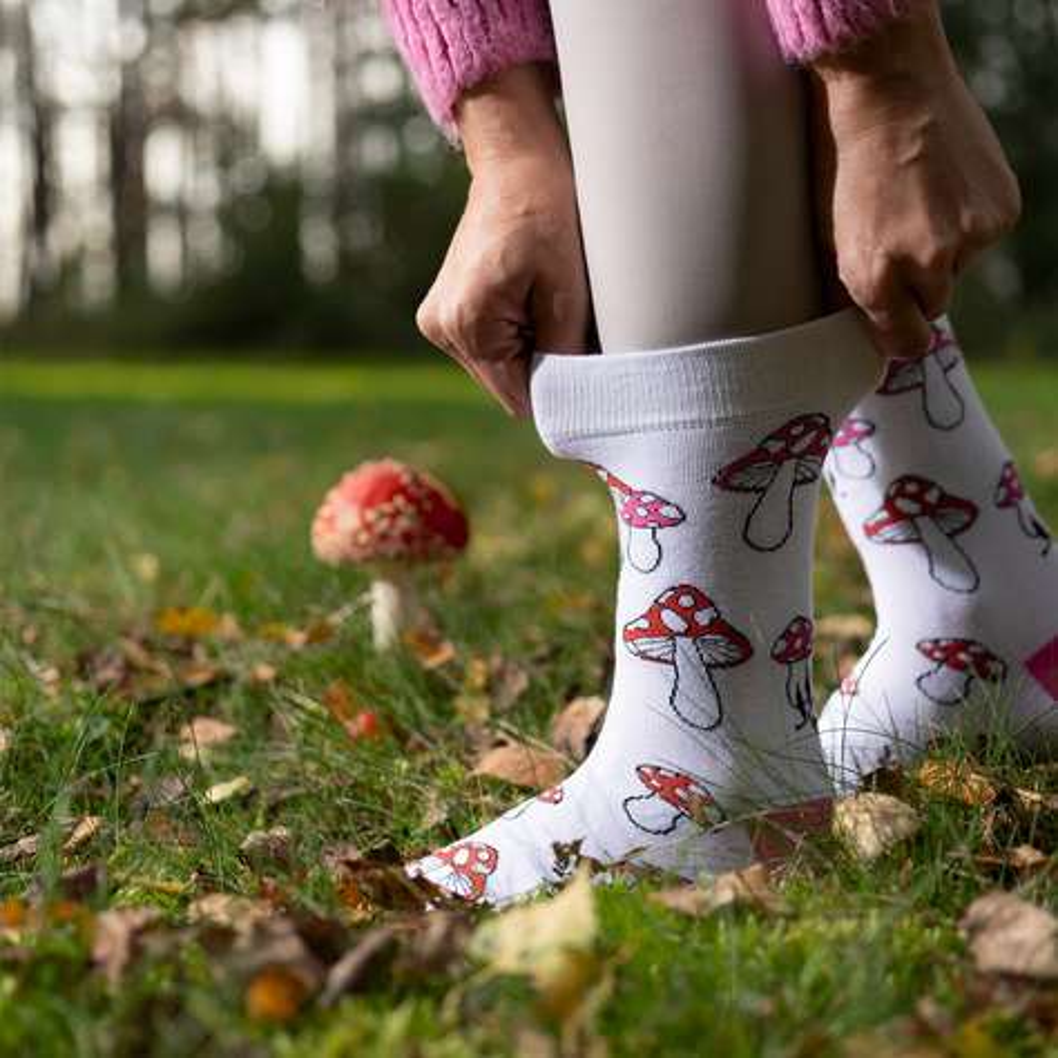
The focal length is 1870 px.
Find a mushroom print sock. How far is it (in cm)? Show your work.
Location: (690, 610)
Opposite edges: (637, 864), (748, 342)
Size in the image = √((748 − 637)² + (864 − 342)²) = 534 px
True size ≈ 23.1 cm
Distance from the camera = focal length × true size / size in the image = 1870 × 23.1 / 534 = 80.9 cm
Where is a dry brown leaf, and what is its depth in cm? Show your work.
Location: (726, 896)
Opposite edges: (648, 898), (793, 905)
Size in the image = √((793 − 648)² + (905 − 898)²) = 145 px
True size ≈ 5.7 cm
Distance from the camera = focal length × true size / size in the image = 1870 × 5.7 / 145 = 73.5 cm
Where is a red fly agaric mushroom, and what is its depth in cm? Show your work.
Location: (389, 536)
Opposite edges: (387, 460), (393, 646)
Size in the image = √((393 − 387)² + (646 − 460)²) = 186 px
True size ≈ 11.2 cm
Distance from the camera = focal length × true size / size in the image = 1870 × 11.2 / 186 = 112.6 cm
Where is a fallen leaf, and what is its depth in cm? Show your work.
Location: (547, 947)
Opposite edges: (492, 972), (597, 914)
Size in the image = √((597 − 492)² + (972 − 914)²) = 120 px
True size ≈ 4.3 cm
Distance from the camera = focal length × true size / size in the image = 1870 × 4.3 / 120 = 67.0 cm
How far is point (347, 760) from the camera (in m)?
0.96
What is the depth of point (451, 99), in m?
0.85
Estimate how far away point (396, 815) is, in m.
0.89
